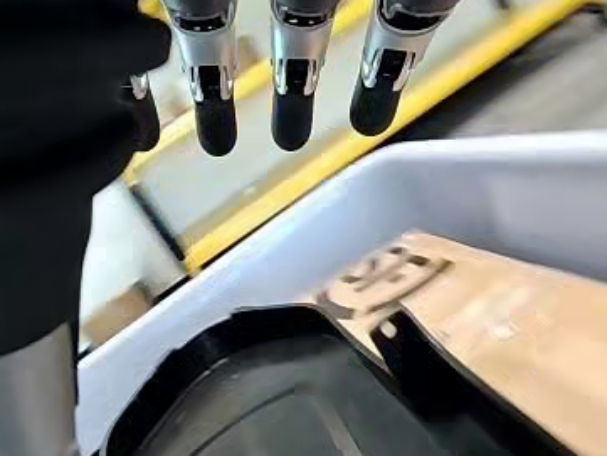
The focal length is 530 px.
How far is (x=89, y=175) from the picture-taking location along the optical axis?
6.3 centimetres

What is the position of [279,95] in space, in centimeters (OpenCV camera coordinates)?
(-0.8, -4.6, 18.3)

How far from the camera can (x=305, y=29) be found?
0.15m

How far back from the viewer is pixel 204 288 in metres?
0.40

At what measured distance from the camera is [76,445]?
0.294ft

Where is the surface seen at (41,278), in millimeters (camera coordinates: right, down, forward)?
(-34, 7, 66)

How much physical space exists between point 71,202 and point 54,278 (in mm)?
12

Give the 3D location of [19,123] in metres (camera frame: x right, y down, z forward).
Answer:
(-0.029, -0.011, 0.053)

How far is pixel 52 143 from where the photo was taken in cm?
5.9

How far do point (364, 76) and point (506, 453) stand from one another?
5.78 inches

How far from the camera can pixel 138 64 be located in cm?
6.2

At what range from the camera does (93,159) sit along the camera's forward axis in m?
0.06

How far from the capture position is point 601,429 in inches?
7.24

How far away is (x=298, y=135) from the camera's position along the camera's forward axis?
0.20 meters
